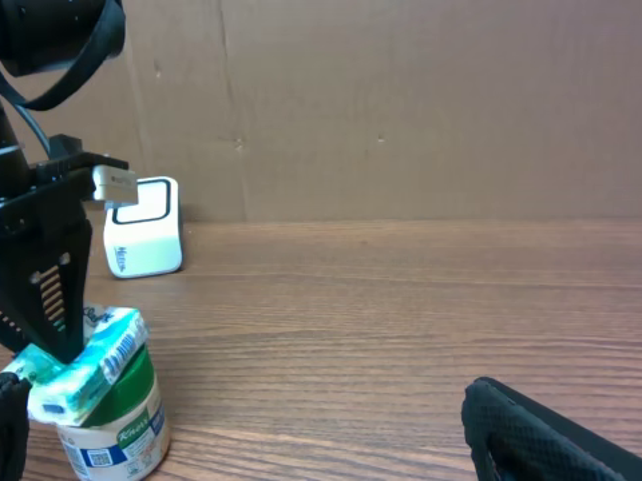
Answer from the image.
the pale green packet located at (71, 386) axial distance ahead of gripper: 0.098 m.
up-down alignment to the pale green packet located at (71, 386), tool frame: Down: 0.090 m.
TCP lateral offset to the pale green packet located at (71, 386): Left: 0.096 m.
